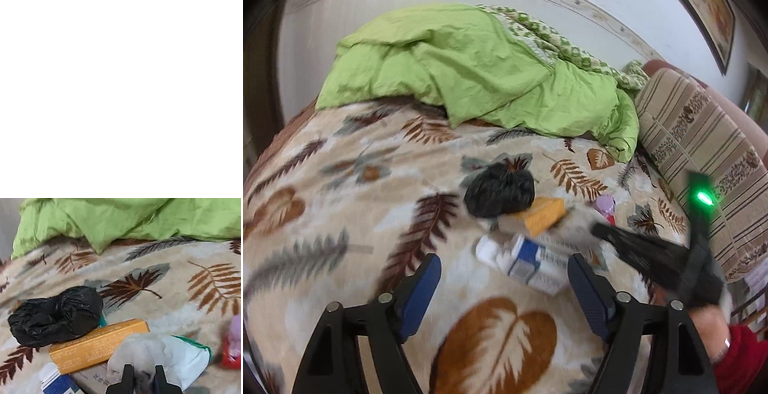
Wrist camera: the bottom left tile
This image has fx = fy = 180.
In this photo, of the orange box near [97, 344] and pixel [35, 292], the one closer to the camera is the orange box near [97, 344].
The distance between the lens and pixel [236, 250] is 323 mm.
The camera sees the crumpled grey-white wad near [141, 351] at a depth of 126 mm.
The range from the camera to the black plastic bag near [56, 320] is 171 mm.
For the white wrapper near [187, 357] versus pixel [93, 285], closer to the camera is the white wrapper near [187, 357].
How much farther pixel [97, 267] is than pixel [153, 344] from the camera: 242 mm.
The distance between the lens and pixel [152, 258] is 352 mm.
